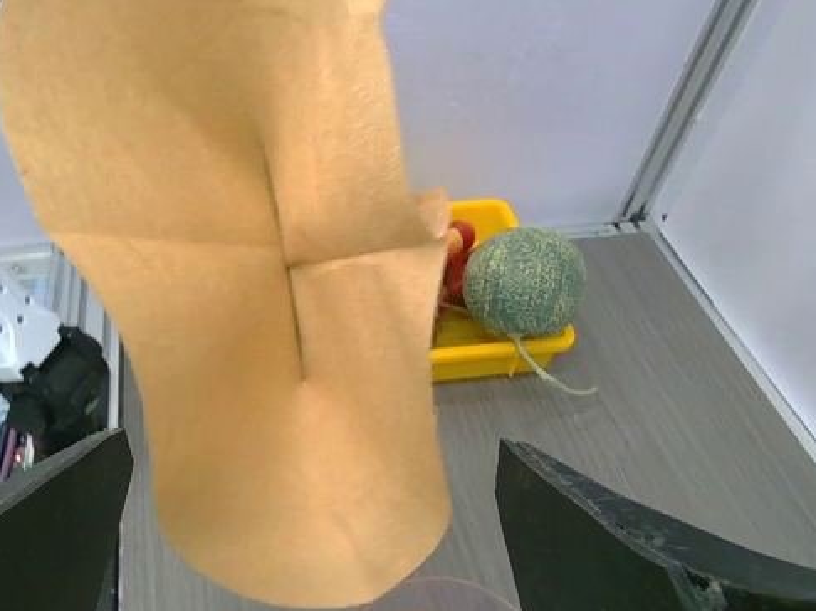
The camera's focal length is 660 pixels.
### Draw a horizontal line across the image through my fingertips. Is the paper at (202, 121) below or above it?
above

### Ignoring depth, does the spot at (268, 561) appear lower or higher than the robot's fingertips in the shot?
lower

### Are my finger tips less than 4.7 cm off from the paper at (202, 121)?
nope

